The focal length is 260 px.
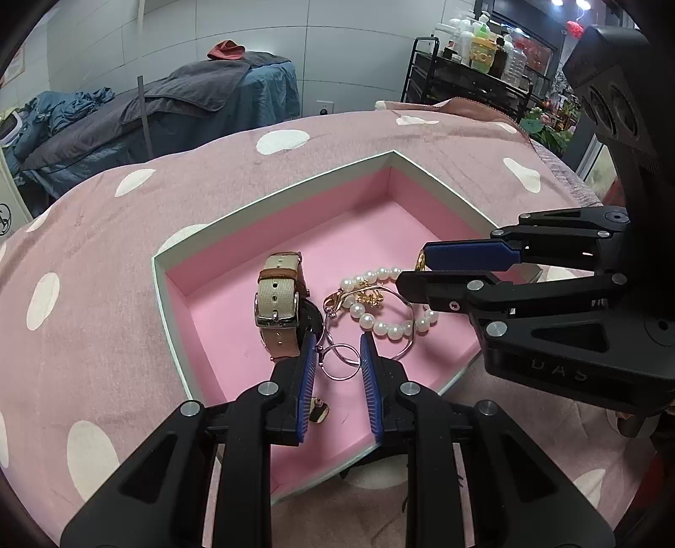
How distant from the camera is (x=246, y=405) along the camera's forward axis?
6.8 centimetres

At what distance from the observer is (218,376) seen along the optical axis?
0.137 m

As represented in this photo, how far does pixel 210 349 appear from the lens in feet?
0.481

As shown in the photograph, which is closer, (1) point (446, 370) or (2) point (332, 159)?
(1) point (446, 370)

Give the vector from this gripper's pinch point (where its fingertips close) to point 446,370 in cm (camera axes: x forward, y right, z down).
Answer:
(1.1, 6.8, 2.6)

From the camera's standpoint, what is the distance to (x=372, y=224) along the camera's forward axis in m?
0.210

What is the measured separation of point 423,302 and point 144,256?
219 millimetres

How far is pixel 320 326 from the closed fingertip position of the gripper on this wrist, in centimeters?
2.4

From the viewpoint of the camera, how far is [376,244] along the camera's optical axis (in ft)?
0.651

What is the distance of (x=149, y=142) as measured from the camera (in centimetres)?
46.8

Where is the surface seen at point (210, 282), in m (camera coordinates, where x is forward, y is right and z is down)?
(0.173, -0.092, 0.008)

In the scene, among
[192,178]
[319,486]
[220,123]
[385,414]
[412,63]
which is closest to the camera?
[385,414]

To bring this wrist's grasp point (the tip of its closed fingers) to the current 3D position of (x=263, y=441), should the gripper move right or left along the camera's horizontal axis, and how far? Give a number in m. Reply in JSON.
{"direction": "left", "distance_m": 0.019}

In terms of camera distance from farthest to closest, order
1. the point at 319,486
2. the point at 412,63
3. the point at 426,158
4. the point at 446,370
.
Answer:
the point at 412,63 → the point at 426,158 → the point at 446,370 → the point at 319,486

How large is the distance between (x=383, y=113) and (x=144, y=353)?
43.6cm

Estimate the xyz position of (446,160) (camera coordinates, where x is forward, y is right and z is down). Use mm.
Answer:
(270, 131, -134)

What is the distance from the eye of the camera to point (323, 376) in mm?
143

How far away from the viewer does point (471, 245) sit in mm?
125

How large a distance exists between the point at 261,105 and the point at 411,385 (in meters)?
0.809

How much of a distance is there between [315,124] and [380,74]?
978 mm

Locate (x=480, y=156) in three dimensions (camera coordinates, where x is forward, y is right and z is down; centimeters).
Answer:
(28.2, 19.1, -15.4)

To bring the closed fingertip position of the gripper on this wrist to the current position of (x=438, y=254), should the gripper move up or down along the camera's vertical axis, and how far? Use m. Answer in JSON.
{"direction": "up", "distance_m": 0.045}

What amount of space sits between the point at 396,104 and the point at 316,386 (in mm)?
478

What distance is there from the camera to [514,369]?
0.204 ft

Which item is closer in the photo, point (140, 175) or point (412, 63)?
point (140, 175)

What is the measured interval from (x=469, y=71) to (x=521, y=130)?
377mm
